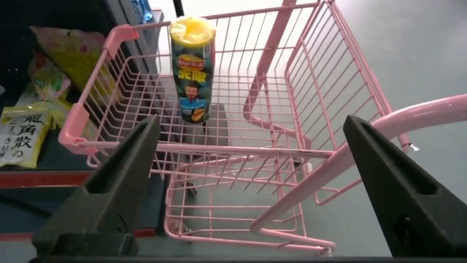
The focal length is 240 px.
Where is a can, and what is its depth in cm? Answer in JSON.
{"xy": [192, 29], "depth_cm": 33.1}
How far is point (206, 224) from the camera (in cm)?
86.6
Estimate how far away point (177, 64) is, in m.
0.36
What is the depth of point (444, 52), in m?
1.51
